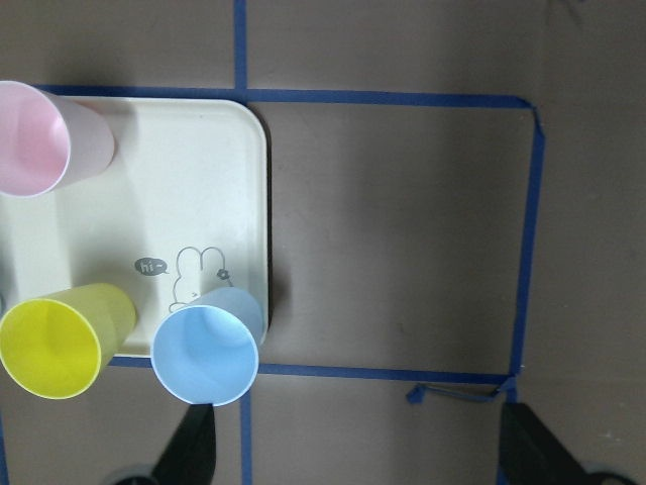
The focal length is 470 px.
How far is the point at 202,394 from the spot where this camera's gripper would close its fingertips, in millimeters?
223

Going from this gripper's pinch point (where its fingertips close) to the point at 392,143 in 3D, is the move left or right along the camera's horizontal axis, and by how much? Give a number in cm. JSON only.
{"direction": "right", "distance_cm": 4.2}

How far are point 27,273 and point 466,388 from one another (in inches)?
15.85

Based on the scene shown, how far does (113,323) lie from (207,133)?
16.8cm

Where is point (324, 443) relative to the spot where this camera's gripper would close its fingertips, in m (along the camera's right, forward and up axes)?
(-0.013, 0.273, -0.126)

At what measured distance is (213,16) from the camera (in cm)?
36.7

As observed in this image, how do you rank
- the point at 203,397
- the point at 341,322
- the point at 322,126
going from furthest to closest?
the point at 341,322 → the point at 322,126 → the point at 203,397

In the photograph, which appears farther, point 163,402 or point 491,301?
point 163,402

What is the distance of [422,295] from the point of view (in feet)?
1.324

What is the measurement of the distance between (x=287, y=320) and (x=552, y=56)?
0.996ft

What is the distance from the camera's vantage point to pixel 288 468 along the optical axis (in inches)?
17.35

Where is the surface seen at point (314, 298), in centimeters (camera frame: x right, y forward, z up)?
(-1.0, 40.9, -4.7)

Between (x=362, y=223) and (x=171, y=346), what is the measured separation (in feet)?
0.594

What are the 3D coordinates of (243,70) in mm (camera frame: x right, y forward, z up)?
(-65, 374, 139)

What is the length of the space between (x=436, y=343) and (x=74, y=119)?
33.2 cm

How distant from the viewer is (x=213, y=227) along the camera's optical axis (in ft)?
1.308

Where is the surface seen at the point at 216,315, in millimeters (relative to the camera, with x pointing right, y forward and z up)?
(-96, 413, -63)

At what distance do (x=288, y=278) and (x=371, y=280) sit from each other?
2.86 inches

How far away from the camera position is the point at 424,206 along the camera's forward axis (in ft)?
1.275

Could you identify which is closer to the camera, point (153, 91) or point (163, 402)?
point (153, 91)

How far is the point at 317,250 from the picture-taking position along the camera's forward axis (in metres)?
0.400

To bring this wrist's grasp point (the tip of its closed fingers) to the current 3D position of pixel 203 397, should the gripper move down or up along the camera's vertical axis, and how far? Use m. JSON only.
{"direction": "down", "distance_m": 0.056}

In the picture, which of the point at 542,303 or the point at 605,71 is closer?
the point at 605,71

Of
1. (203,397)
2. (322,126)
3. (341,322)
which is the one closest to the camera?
(203,397)

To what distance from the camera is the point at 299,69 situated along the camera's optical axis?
14.64 inches

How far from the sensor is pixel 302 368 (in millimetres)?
422

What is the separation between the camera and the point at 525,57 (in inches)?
14.26
